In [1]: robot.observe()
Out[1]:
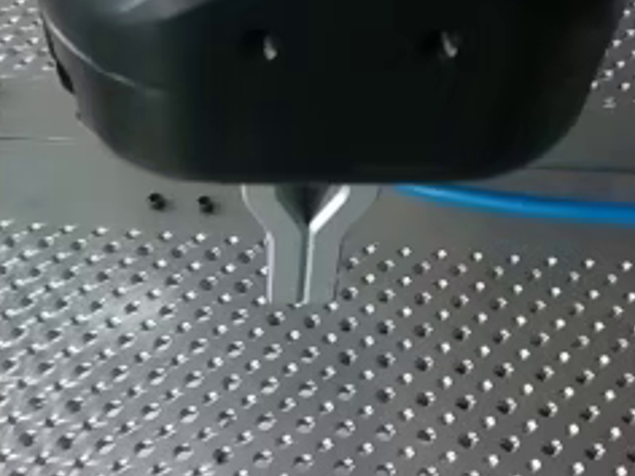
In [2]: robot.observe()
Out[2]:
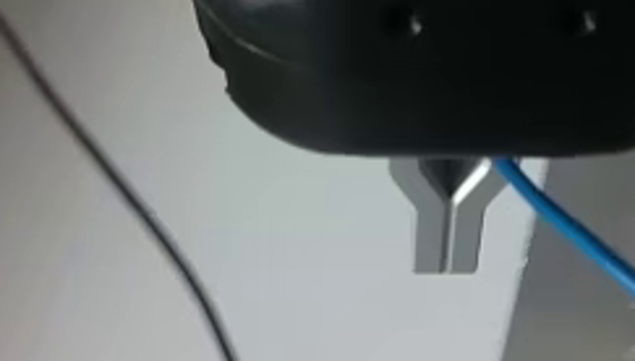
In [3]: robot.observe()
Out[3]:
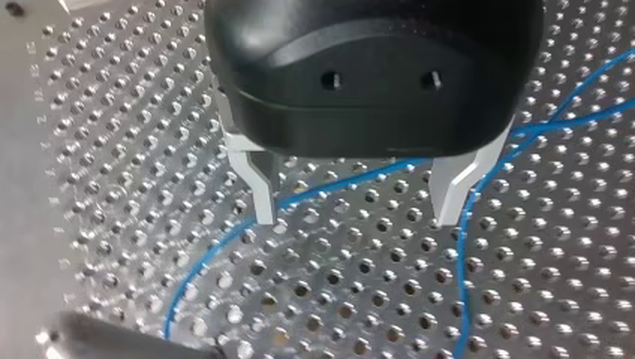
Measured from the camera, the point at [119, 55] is 31.7 cm away.
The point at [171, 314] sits 25.2 cm from the camera.
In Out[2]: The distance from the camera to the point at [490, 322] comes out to 31.3 cm.
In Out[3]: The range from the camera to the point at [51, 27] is 32.4 cm.
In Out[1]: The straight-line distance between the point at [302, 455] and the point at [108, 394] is 10.6 cm.
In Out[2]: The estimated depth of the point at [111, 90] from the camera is 50.0 cm.
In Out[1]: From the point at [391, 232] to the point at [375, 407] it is 11.0 cm.
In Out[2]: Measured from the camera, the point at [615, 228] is 31.1 cm away.
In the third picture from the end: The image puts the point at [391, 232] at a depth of 48.2 cm.
